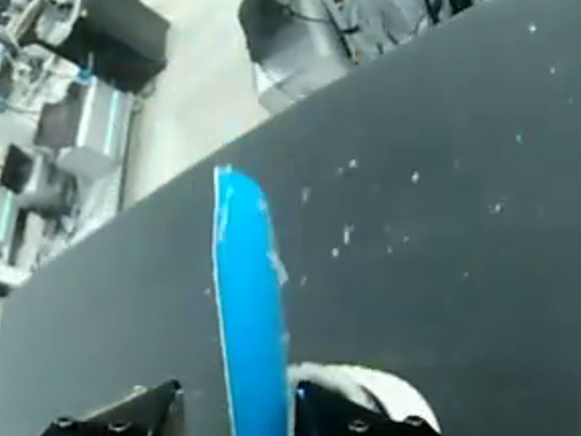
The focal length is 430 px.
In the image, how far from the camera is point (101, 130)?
5.885 ft

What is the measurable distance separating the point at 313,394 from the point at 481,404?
0.09 meters

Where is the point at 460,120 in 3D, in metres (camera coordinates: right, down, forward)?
(0.084, -0.048, 0.194)

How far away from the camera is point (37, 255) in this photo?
7.300 feet

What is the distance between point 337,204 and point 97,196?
188.0cm

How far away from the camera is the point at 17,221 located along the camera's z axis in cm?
262.5

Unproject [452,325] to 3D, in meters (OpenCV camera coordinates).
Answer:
(0.069, 0.044, 0.167)

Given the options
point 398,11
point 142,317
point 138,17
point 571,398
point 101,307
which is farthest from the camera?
point 138,17

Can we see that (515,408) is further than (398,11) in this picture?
No

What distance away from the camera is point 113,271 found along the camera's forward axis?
339 mm

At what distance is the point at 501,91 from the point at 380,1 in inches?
34.56

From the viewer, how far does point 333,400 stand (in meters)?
0.10

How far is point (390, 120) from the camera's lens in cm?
21.9

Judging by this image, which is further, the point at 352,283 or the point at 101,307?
the point at 101,307

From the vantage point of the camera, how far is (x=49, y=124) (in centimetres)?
167.8

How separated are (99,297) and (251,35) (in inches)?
29.71

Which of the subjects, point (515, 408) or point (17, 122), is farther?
point (17, 122)

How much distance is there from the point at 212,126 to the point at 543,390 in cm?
157.3

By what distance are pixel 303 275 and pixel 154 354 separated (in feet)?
0.42

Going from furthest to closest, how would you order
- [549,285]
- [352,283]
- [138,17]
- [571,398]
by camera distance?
[138,17]
[352,283]
[549,285]
[571,398]

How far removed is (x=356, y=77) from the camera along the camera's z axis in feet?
0.80

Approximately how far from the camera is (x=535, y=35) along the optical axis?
7.03 inches

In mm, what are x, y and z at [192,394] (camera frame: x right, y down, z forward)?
(-58, 108, 240)
